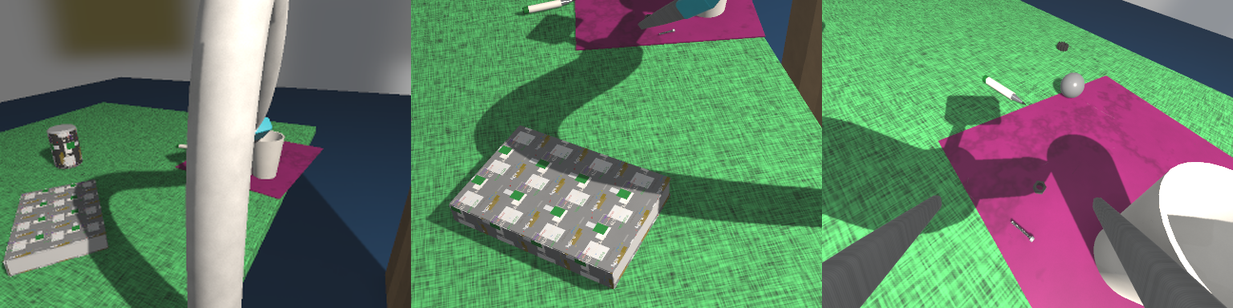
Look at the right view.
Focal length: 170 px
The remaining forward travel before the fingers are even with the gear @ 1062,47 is 347 millimetres.
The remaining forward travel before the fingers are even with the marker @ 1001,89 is 182 millimetres.
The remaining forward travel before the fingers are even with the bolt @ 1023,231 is 29 millimetres.
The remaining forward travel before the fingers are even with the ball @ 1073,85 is 181 millimetres.
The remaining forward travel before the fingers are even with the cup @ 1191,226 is 7 millimetres.
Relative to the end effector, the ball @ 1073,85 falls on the right.
